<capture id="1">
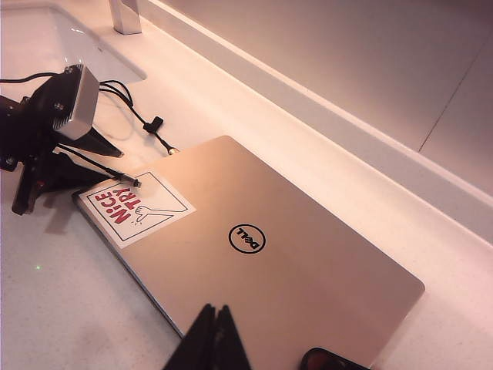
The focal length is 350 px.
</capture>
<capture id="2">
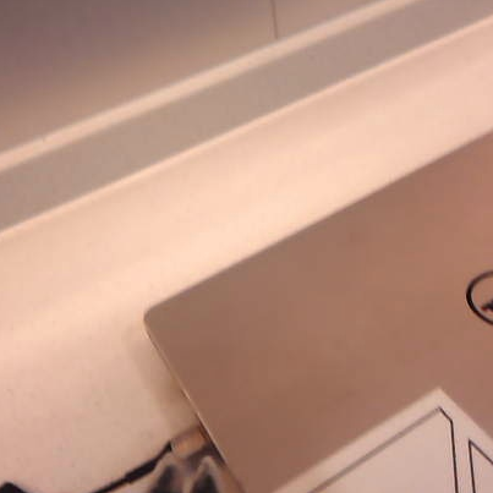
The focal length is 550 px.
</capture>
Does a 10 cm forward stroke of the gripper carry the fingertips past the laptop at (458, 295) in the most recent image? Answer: No.
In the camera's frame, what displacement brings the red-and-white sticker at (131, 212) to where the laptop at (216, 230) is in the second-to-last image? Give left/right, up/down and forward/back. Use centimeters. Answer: 9.1 cm to the right; 2.0 cm down; 0.2 cm forward.
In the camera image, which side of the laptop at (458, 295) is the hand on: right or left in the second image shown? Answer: Left.
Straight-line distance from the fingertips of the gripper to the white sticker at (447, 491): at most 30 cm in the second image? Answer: Yes.
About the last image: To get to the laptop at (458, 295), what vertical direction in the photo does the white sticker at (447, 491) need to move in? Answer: Up.
